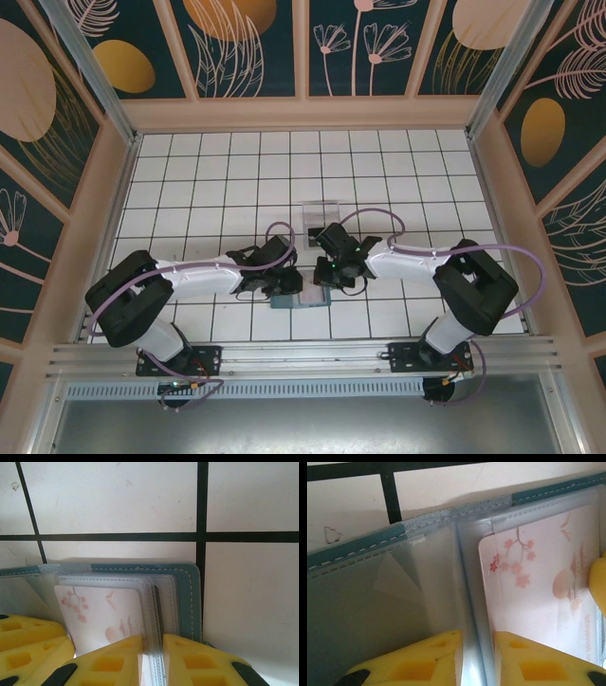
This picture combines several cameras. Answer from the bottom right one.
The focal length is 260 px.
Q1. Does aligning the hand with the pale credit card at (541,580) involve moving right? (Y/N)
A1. Y

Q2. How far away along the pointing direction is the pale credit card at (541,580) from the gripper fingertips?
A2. The pale credit card at (541,580): 1.5 cm.

